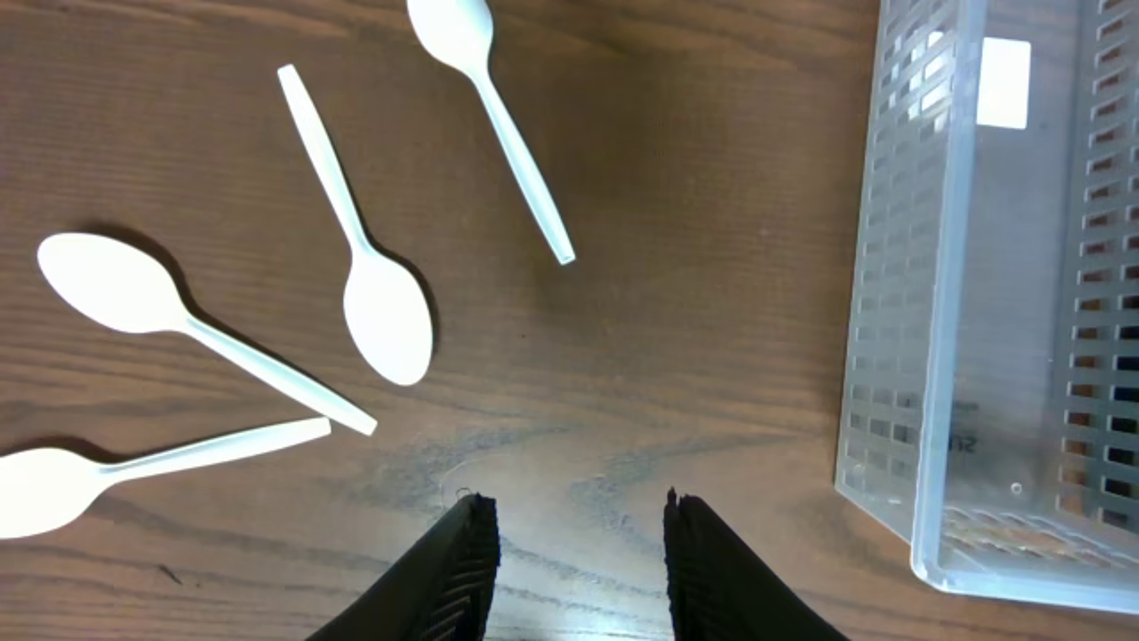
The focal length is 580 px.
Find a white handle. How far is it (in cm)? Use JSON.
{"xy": [246, 444], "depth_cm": 27.5}
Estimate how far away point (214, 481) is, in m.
0.275
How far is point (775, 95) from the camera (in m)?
0.291
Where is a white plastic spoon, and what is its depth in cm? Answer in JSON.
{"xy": [54, 481], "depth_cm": 27.0}
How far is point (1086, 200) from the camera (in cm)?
27.9
